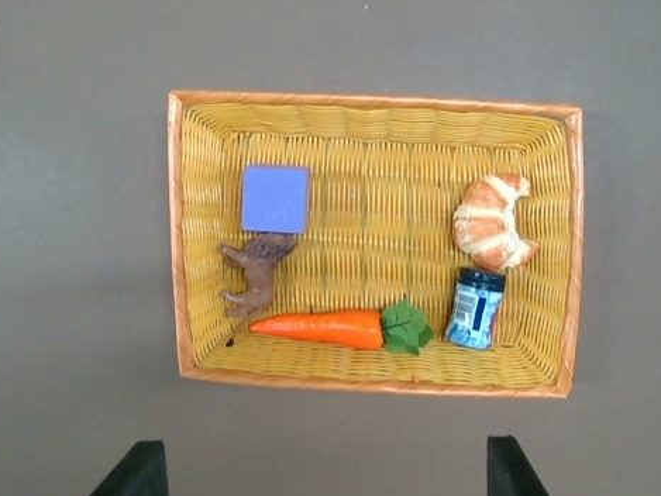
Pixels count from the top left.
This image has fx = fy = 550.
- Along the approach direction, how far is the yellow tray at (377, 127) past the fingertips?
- 39.8 cm.
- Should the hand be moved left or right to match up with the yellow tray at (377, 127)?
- Right.
